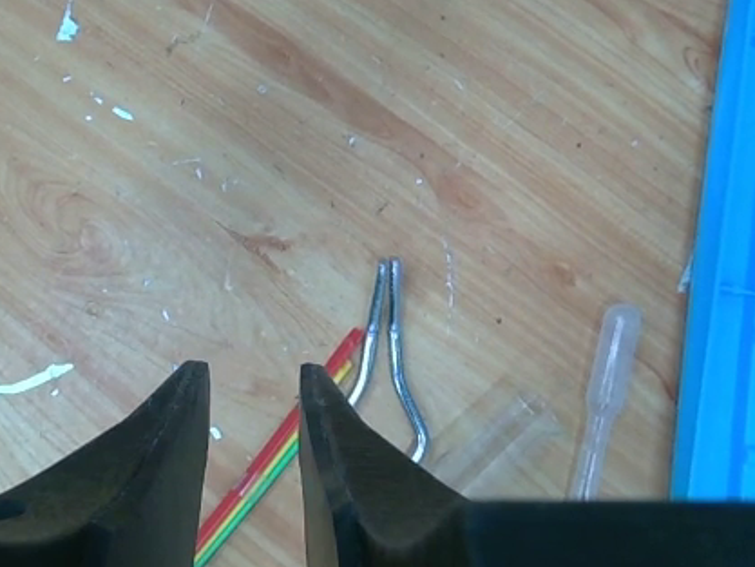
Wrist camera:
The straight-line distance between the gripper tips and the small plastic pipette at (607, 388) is sixteen centimetres.
